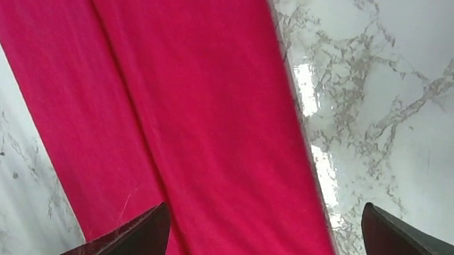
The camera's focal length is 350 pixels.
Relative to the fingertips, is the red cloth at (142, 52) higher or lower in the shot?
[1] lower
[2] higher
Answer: [2] higher
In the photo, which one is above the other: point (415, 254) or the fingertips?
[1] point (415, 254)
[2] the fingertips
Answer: [2] the fingertips
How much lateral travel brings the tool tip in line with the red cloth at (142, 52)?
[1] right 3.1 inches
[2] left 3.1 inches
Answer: [2] left 3.1 inches
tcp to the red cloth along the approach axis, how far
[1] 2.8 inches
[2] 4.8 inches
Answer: [2] 4.8 inches
